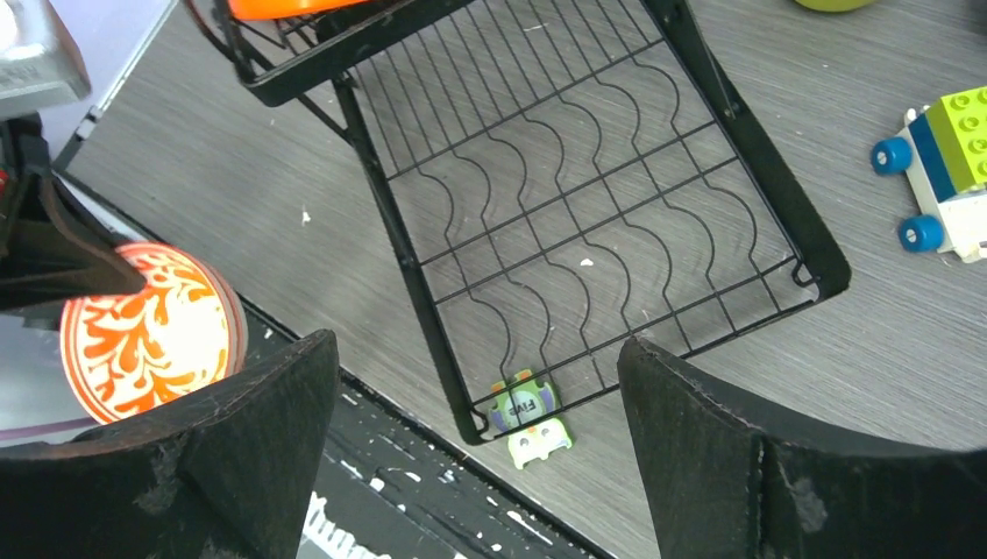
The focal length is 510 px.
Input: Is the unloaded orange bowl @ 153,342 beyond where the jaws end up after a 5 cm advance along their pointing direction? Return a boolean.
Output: True
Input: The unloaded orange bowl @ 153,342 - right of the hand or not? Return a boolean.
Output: False
